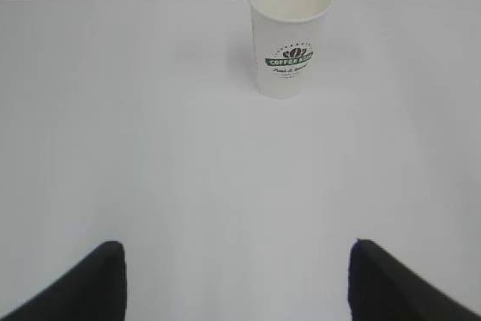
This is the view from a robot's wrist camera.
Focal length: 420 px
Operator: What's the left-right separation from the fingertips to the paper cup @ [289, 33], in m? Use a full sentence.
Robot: The arm's lateral step to align the jaws with the paper cup @ [289, 33] is 0.06 meters right.
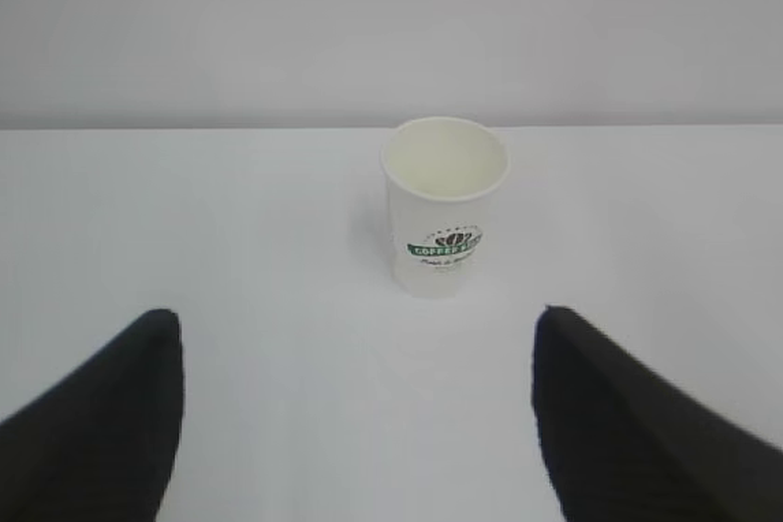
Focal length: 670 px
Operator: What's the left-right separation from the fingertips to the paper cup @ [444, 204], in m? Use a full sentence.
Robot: The arm's lateral step to align the jaws with the paper cup @ [444, 204] is 0.06 meters right.
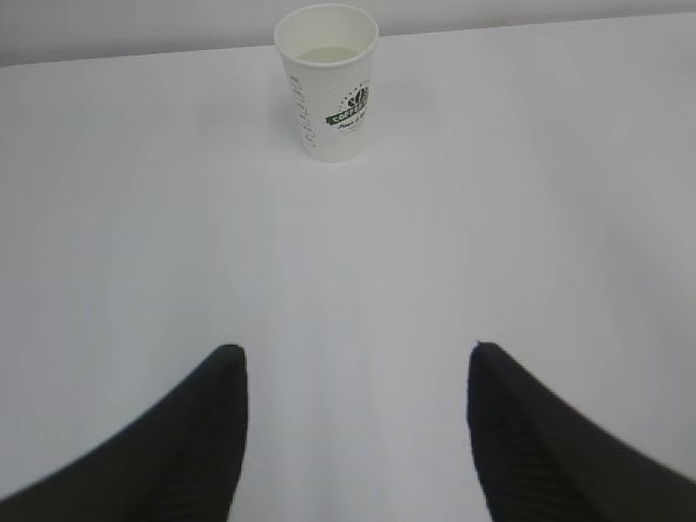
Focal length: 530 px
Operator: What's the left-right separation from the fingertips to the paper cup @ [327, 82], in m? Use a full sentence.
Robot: The arm's lateral step to align the jaws with the paper cup @ [327, 82] is 0.02 meters left.
